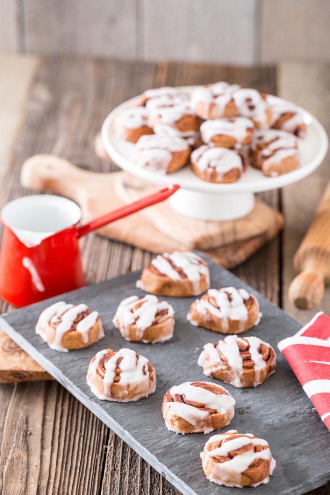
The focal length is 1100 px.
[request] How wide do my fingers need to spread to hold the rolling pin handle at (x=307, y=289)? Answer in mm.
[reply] 35 mm
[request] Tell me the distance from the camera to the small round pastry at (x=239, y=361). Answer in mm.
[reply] 960 mm
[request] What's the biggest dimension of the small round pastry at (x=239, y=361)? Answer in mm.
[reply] 68 mm
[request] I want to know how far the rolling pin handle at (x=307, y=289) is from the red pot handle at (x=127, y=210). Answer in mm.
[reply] 198 mm
